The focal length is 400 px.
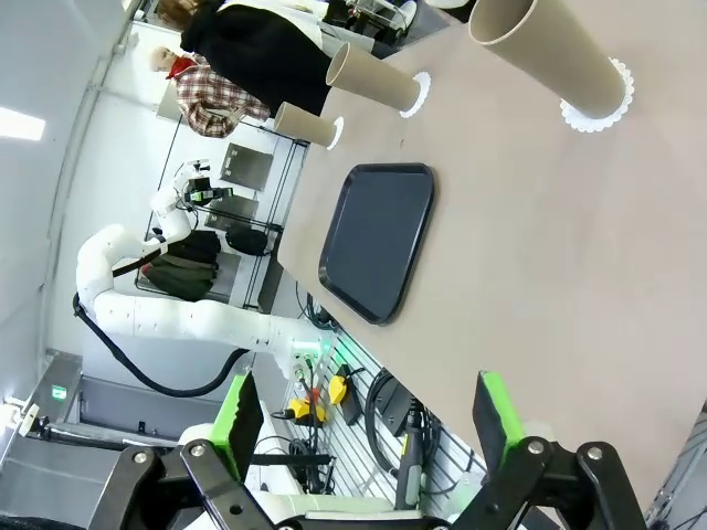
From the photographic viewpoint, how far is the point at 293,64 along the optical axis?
5.758ft

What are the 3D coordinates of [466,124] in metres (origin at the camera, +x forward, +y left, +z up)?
(0.538, -0.162, 0.219)

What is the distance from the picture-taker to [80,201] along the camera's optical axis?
11.839 feet

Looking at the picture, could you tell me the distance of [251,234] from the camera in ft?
12.858

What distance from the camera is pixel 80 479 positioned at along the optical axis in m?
2.370

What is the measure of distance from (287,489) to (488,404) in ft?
3.549

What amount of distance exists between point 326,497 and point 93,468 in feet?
10.125

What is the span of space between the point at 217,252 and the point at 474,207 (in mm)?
3818

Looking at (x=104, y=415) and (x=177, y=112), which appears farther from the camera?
(x=104, y=415)

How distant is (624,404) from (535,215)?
0.219 m

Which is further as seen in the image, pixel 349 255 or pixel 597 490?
pixel 349 255

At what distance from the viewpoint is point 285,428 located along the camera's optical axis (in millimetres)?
1217

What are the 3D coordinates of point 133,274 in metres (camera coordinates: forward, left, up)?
(3.872, 2.399, 0.007)

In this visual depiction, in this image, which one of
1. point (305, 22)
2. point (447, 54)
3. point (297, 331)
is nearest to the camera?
point (447, 54)

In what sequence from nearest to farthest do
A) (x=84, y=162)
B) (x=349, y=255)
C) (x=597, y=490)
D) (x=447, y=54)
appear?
(x=597, y=490)
(x=447, y=54)
(x=349, y=255)
(x=84, y=162)

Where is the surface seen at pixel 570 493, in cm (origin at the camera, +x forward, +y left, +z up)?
(8.2, -5.6, -5.6)

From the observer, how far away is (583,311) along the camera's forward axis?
32.5 centimetres

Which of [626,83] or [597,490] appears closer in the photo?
[597,490]

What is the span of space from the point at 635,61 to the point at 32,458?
3.936m

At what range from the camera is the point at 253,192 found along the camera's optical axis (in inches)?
163.38

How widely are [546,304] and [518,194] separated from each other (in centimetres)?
13.5

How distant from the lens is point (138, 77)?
3.581 m

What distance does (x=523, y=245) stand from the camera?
40.7cm
